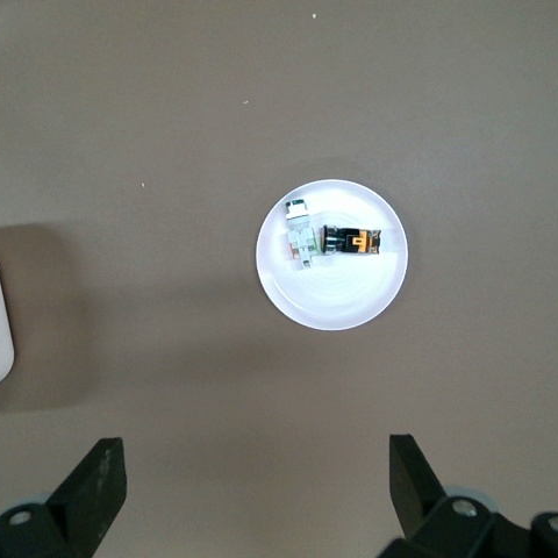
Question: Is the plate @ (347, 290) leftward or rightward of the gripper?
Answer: right

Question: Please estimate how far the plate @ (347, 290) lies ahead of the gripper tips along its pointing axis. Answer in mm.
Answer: 406 mm along the approach axis.

